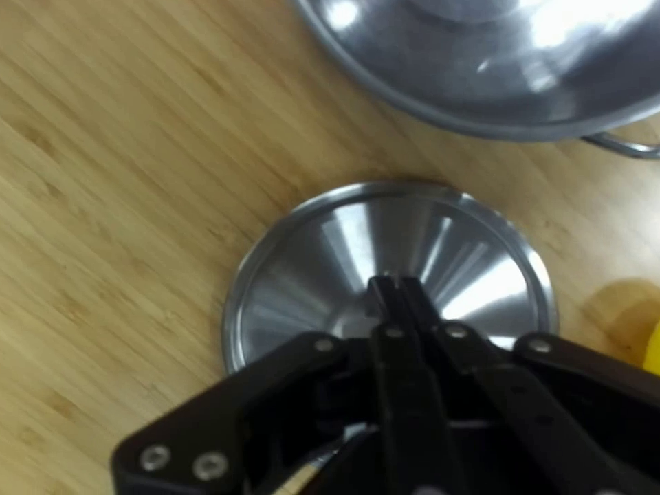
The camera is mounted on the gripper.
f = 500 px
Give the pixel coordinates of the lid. 289,276
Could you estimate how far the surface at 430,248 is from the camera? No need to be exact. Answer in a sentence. The picture puts the surface at 430,248 at a depth of 0.17m.
